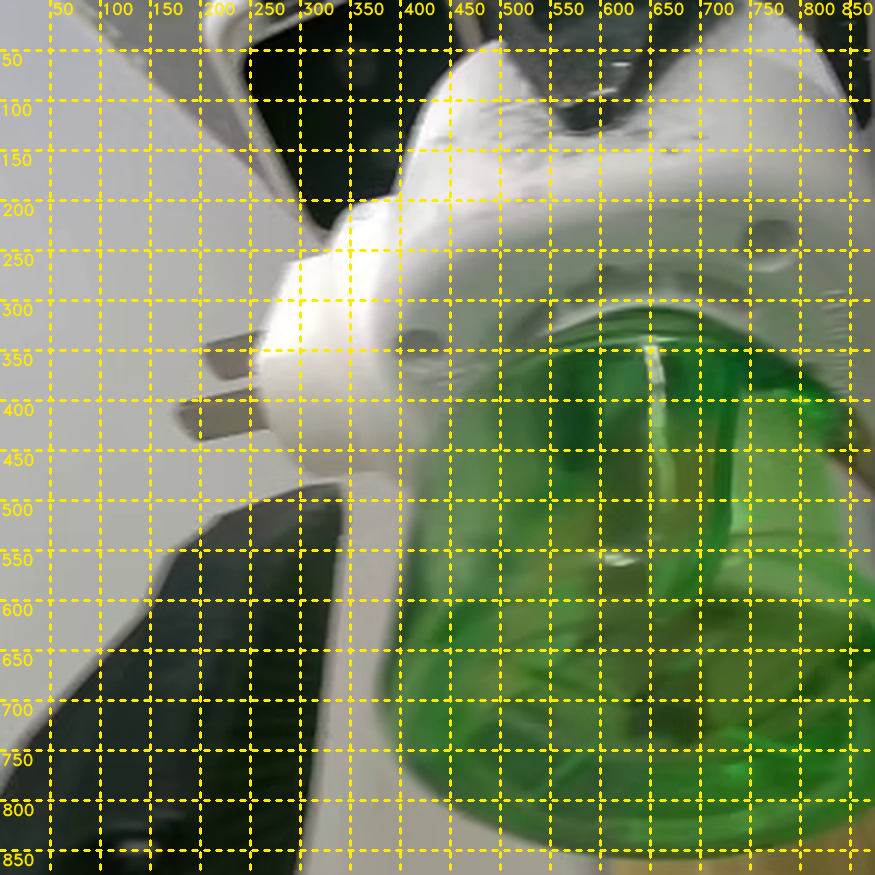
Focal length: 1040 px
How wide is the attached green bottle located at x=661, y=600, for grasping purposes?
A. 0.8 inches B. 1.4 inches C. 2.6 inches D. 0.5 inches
B
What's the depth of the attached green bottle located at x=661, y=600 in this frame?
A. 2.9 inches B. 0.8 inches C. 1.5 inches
A
